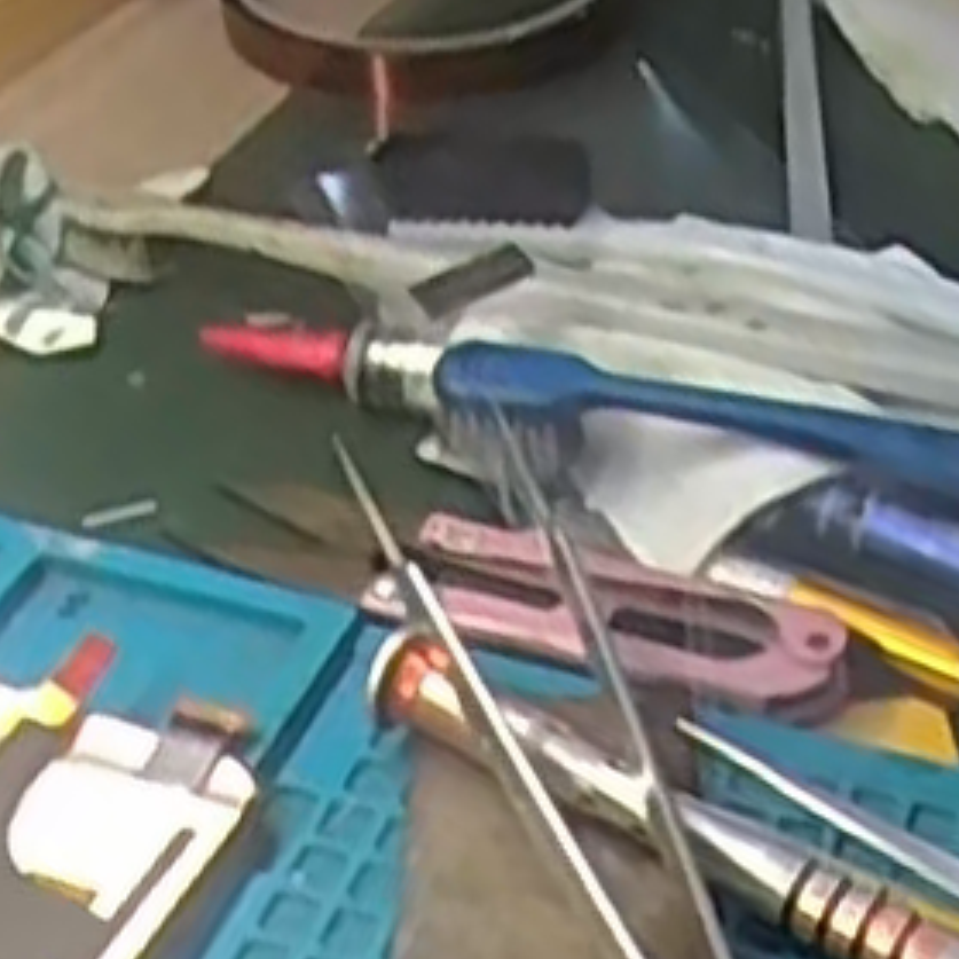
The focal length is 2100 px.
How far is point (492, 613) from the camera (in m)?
0.296
